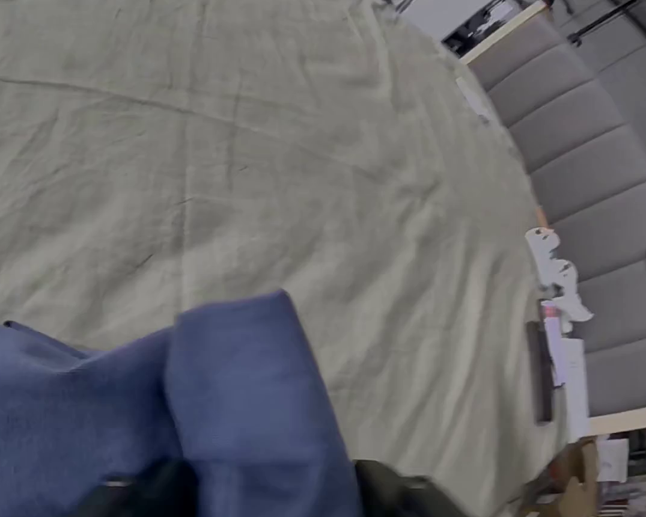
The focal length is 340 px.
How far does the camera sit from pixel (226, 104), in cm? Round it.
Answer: 25 centimetres
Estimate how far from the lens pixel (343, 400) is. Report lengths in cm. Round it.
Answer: 21 centimetres
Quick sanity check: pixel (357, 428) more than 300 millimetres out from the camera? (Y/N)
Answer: N
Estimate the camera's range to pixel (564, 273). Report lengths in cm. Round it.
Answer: 67 centimetres
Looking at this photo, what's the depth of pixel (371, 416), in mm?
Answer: 223 millimetres
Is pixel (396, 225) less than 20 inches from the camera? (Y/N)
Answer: Y
